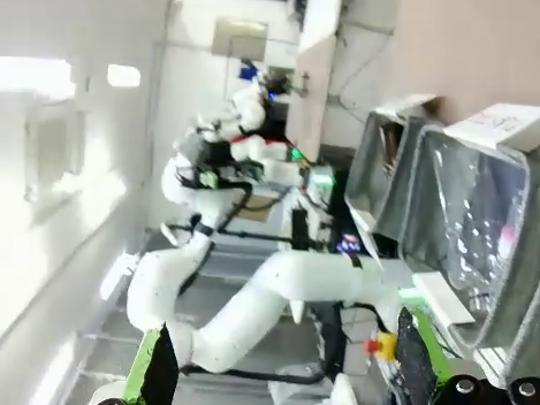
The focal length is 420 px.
Input: What's the distance to the surface at (267, 21) from the camera position?
Output: About 18 feet.
Input: What's the distance to the surface at (299, 284) from the camera position?
Output: About 3 feet.
Input: What's the distance to the surface at (107, 150) from the camera position?
Output: About 14 feet.
Input: What's the distance to the surface at (373, 147) from the camera position?
Output: About 3 feet.
